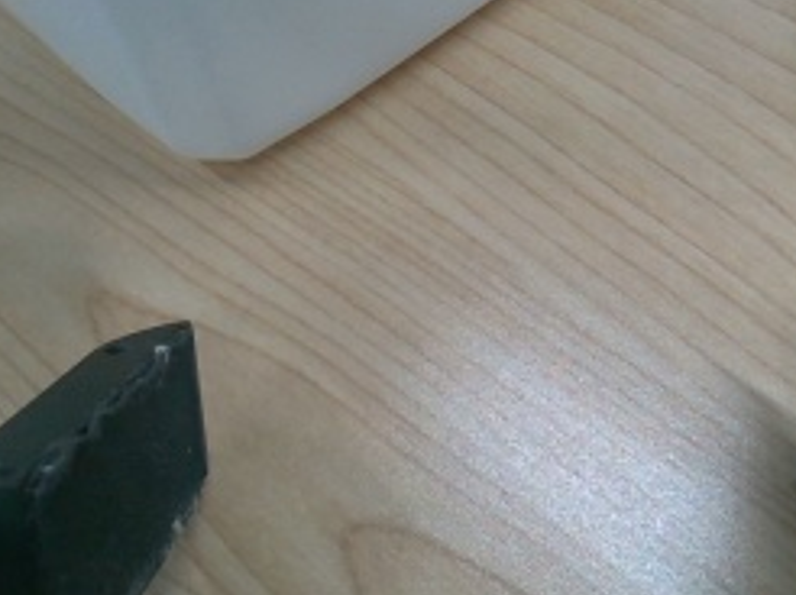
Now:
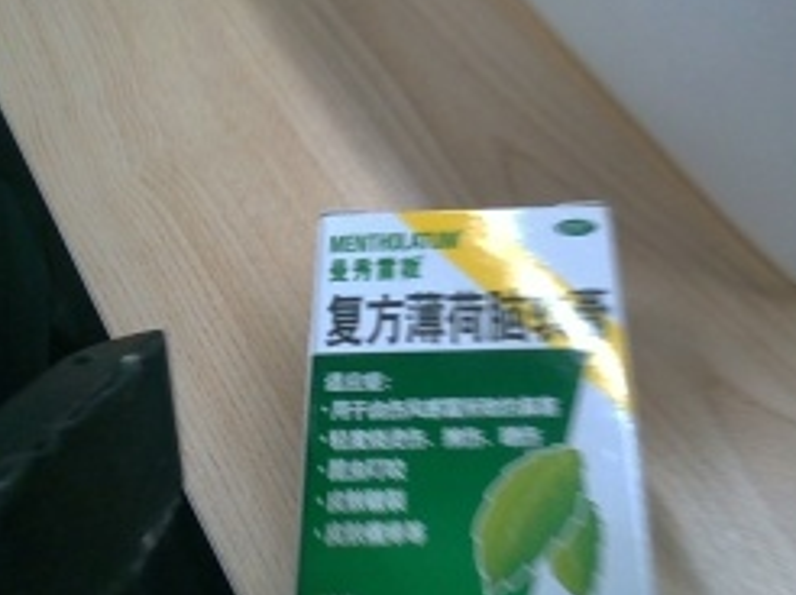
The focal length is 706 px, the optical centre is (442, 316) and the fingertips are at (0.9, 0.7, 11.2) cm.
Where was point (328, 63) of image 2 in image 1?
out of view
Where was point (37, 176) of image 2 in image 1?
out of view
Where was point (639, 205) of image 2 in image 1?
[36, 114]
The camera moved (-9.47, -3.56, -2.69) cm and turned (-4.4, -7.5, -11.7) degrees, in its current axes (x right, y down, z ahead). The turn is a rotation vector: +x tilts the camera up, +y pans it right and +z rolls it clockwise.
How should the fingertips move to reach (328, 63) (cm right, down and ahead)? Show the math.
Match in image 1: out of view, so can't triangulate
Depth ≈ 18.6 cm
Right of the camera = (x - centre x) · depth / focal length = (328 - 442) · 18.6 / 706 = -3.0 cm
Down from the camera = (y - centre y) · depth / focal length = (63 - 316) · 18.6 / 706 = -6.7 cm
Offset = (right, down, depth) - fingertips = (-3.0, -6.7, 18.6) - (0.9, 0.7, 11.2) = (-3.9, -7.4, 7.4) cm
Would the fingertips close on that exact spot? no
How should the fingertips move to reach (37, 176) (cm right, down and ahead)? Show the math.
Match in image 1: out of view, so can't triangulate
Depth ≈ 17.7 cm
Right of the camera = (x - centre x) · depth / focal length = (37 - 442) · 17.7 / 706 = -10.2 cm
Down from the camera = (y - centre y) · depth / focal length = (176 - 316) · 17.7 / 706 = -3.5 cm
Offset = (right, down, depth) - fingertips = (-10.2, -3.5, 17.7) - (0.9, 0.7, 11.2) = (-11.1, -4.2, 6.5) cm
Would the fingertips close on that exact spot? no
